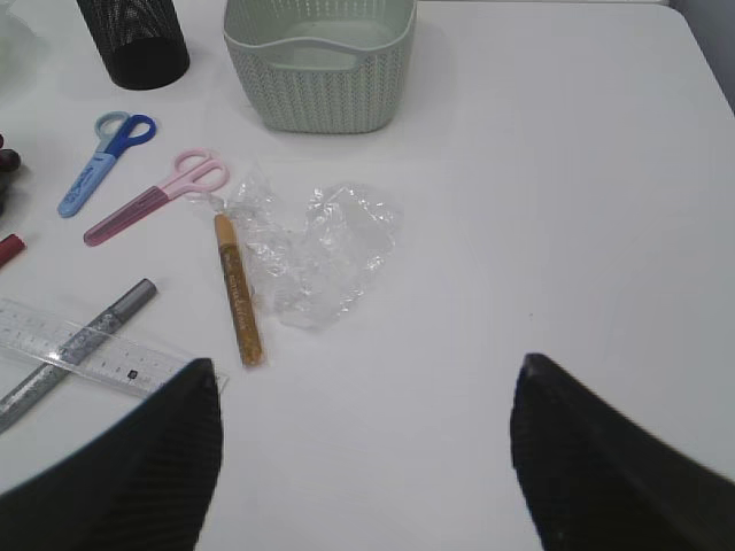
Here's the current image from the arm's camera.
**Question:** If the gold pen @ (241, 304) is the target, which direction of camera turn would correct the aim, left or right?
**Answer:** left

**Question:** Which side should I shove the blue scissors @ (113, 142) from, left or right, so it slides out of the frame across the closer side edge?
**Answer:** right

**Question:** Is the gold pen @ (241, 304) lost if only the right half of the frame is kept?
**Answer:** yes

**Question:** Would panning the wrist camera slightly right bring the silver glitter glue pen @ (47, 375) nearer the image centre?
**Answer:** no

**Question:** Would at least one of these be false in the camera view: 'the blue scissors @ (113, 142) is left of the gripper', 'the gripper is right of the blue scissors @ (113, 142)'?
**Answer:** no

